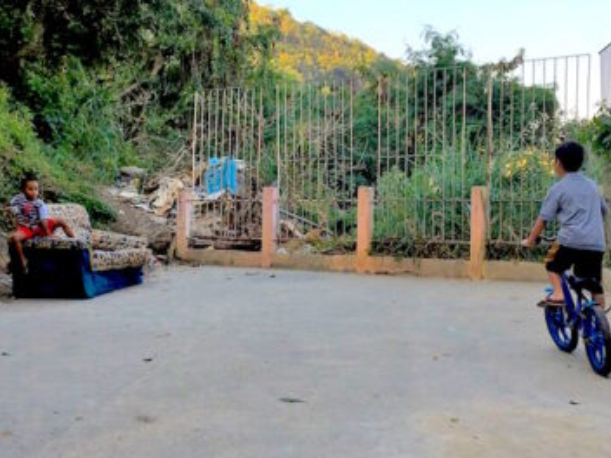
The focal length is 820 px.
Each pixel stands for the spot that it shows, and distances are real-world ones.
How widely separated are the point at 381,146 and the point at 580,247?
25.9 ft

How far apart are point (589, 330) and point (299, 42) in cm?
2880

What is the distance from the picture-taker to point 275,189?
12338 mm

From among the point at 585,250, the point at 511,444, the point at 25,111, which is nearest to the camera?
the point at 511,444

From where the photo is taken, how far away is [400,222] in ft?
38.6

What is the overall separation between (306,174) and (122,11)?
3.93 metres

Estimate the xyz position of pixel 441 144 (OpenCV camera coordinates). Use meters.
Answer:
(2.02, -1.25, 12.14)

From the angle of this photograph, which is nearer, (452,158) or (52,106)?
(452,158)

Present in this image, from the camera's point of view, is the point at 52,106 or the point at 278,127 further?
the point at 52,106

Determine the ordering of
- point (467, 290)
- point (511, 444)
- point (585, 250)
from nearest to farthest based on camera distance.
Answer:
point (511, 444), point (585, 250), point (467, 290)

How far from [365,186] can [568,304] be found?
683 cm

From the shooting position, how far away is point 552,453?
3414 millimetres

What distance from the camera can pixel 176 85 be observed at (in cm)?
1901

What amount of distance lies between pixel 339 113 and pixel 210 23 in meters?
7.06

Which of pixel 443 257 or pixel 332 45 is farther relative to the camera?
pixel 332 45

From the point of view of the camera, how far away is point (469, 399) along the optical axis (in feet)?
14.2

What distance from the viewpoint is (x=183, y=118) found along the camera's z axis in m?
18.8

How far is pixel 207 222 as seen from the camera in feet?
44.8

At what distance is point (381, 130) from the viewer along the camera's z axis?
12730 millimetres

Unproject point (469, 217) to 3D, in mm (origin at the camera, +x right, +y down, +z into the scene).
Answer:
(2298, -158, 11449)

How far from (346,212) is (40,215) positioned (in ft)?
16.6

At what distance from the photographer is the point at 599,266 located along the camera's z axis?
538 cm

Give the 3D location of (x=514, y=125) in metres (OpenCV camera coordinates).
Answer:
(3.02, -1.49, 11.79)
